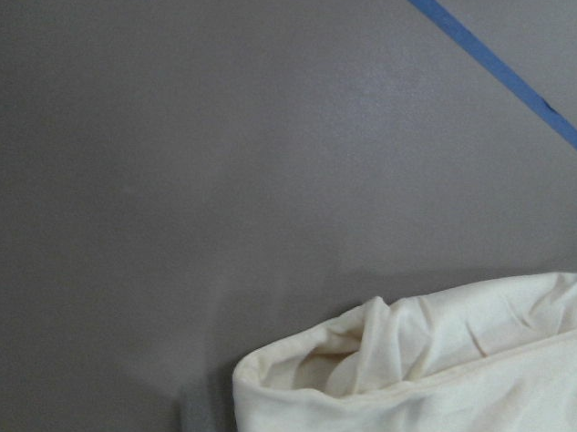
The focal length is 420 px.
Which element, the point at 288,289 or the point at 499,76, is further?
the point at 499,76

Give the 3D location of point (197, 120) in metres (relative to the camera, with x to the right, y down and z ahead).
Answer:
(-0.033, -0.034, 0.152)

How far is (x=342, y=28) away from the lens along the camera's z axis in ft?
0.58

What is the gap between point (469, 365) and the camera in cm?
18.7

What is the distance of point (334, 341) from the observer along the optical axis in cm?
16.2

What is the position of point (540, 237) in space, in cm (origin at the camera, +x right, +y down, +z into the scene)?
(13.0, 1.1, 21.9)

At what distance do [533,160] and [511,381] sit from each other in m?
0.11

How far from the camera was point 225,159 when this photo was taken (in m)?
0.16

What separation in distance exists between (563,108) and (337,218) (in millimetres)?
153

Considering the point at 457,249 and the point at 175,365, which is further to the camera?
the point at 457,249

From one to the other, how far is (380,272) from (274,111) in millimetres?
80

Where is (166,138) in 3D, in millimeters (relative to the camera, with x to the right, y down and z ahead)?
(-42, -27, 148)

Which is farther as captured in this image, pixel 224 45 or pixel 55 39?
pixel 224 45

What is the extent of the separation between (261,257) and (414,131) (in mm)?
90

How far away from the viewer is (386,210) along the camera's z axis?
182 mm

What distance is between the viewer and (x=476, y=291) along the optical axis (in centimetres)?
19.4

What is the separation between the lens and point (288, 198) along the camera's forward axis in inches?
6.48

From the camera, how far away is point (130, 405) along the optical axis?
0.464ft

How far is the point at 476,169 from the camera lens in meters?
0.20

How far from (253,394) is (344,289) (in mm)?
55

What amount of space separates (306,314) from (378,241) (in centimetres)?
4.4

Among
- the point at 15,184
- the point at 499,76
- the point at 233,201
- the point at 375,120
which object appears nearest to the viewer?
the point at 15,184

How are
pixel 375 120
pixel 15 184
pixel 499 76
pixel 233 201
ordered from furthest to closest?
pixel 499 76, pixel 375 120, pixel 233 201, pixel 15 184
